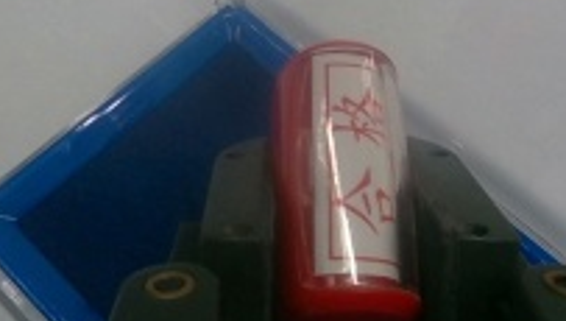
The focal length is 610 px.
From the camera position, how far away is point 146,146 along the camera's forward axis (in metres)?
0.137

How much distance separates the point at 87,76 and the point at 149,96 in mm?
29

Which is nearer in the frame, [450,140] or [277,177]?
[277,177]

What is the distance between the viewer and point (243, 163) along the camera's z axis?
0.095m

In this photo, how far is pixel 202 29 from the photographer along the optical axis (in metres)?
0.150

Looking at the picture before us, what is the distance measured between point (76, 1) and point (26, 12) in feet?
0.046

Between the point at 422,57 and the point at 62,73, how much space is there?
0.099 meters

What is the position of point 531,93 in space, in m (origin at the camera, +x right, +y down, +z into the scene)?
(0.069, -0.019, 0.170)

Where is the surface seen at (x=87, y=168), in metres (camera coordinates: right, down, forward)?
(-0.043, 0.002, 0.133)

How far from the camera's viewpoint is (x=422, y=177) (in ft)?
0.291

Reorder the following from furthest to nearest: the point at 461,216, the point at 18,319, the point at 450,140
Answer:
1. the point at 450,140
2. the point at 18,319
3. the point at 461,216

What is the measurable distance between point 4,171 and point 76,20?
0.048m

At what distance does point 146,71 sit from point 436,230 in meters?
0.090

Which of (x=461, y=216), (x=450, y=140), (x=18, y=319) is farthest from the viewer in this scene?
(x=450, y=140)

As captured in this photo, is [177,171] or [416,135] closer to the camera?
[177,171]

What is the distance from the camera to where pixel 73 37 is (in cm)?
16.6

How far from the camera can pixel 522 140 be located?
16.3 centimetres

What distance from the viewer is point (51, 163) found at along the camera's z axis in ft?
0.431

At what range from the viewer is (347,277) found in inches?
3.09

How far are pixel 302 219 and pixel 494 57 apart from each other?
0.373 feet

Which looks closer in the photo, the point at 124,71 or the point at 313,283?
the point at 313,283

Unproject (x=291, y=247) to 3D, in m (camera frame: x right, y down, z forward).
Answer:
(0.001, 0.012, 0.082)

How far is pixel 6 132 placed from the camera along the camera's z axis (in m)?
0.152
